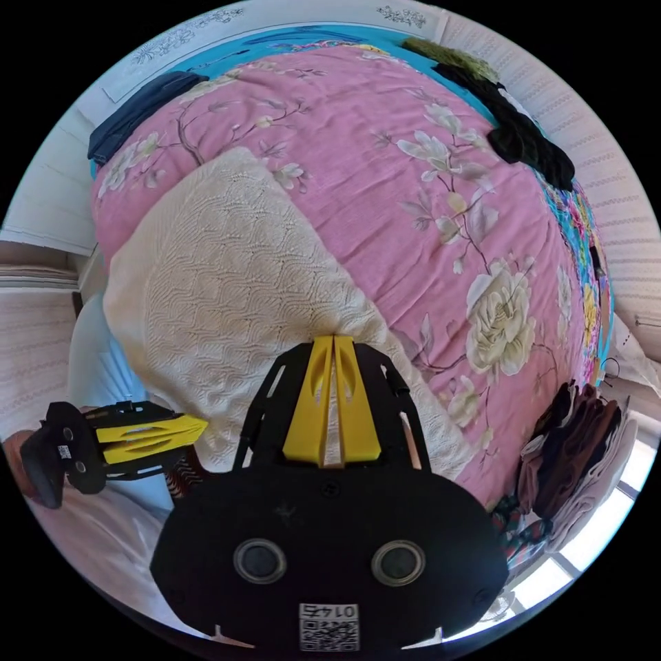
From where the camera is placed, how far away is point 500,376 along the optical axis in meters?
0.22

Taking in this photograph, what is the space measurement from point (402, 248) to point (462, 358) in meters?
0.15

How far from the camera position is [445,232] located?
196 mm

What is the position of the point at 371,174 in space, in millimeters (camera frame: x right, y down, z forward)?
(49, -188, 175)

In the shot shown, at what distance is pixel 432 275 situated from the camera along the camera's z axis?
20.0 cm

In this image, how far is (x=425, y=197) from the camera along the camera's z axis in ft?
0.61

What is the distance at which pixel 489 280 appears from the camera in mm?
210

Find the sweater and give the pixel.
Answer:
(227, 289)

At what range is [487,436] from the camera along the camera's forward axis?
219 millimetres

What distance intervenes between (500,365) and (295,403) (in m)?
0.30

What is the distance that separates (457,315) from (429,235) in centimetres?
10.3

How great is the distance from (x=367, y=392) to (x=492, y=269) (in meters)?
0.28

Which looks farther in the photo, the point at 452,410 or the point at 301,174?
the point at 452,410

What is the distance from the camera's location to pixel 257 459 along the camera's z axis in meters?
0.06

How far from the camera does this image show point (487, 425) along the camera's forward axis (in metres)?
0.22

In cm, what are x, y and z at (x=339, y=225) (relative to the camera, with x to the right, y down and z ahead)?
(1.1, -11.4, 17.9)
